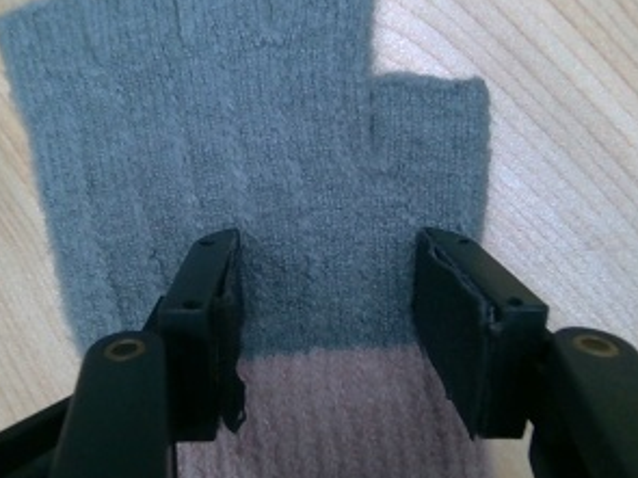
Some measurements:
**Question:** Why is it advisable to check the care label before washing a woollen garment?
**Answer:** Wool can shrink or lose its shape if it is washed at an unsuitable temperature or handled too roughly.

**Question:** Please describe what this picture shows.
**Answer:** The picture shows a knitted blue-grey item resembling a fingerless glove, with a pinkish-mauve ribbed section, lying flat between the black fingers of a gripper.

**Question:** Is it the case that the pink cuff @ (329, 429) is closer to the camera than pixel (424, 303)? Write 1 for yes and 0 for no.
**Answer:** 0

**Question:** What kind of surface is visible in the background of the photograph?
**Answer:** The background is a light-coloured surface with a wood-grain pattern.

